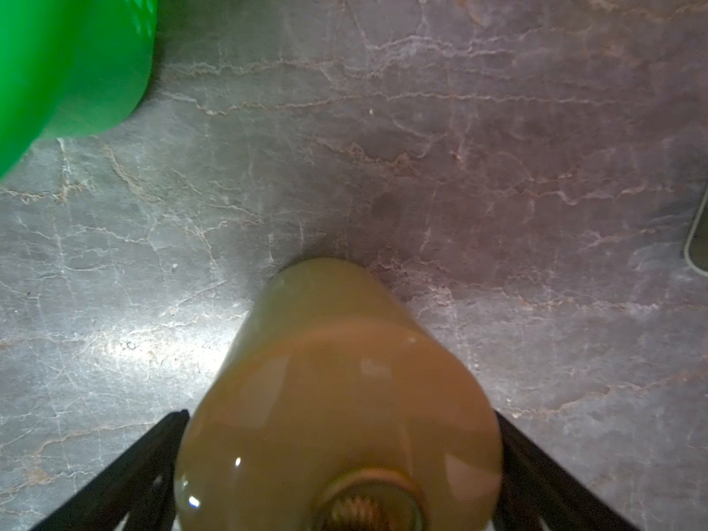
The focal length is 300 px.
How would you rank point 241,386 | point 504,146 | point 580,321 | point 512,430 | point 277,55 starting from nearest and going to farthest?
point 241,386
point 512,430
point 277,55
point 504,146
point 580,321

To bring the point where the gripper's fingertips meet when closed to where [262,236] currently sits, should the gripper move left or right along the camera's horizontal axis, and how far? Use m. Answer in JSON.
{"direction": "left", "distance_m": 0.037}

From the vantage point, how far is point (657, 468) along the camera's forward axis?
0.210m

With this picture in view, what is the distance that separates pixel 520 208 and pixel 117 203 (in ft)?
0.647

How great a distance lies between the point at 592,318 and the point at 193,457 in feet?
0.675

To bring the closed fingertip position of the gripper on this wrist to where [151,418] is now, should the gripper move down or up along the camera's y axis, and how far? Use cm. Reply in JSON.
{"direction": "down", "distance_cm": 2.6}

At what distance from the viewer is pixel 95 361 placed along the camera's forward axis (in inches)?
5.47

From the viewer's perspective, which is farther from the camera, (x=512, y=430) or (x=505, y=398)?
(x=505, y=398)

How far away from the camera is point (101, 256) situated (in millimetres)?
130

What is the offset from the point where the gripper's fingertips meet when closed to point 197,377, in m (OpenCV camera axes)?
(-0.074, 0.005, 0.054)

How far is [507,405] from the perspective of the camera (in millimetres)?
184

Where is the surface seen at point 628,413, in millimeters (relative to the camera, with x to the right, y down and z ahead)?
(164, 84, 198)

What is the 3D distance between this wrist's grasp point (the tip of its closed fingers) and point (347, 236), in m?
0.083

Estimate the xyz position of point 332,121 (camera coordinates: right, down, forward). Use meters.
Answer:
(-0.011, -0.063, 0.138)

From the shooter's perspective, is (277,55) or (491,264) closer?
(277,55)

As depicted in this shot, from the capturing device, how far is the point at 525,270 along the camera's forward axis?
168mm

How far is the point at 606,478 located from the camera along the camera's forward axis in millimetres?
206

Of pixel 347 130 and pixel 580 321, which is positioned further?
pixel 580 321

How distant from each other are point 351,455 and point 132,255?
0.439 ft

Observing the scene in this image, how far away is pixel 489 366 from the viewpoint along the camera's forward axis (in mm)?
177

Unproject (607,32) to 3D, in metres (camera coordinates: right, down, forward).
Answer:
(0.119, -0.103, 0.152)

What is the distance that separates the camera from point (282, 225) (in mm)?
143

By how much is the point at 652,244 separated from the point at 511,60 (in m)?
0.122

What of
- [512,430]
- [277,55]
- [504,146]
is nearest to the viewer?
[512,430]

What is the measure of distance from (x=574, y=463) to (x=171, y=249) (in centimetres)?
26.1

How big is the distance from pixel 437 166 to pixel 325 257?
2.73 inches

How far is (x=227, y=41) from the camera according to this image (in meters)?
0.123
